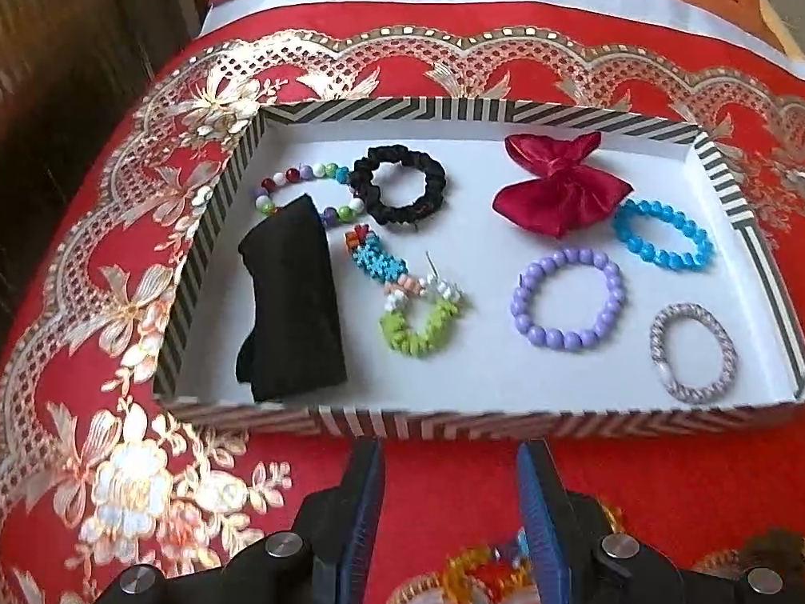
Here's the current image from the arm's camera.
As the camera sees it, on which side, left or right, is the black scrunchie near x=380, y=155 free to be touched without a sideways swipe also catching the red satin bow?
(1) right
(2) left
2
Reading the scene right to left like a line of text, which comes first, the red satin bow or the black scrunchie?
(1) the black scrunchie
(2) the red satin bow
2
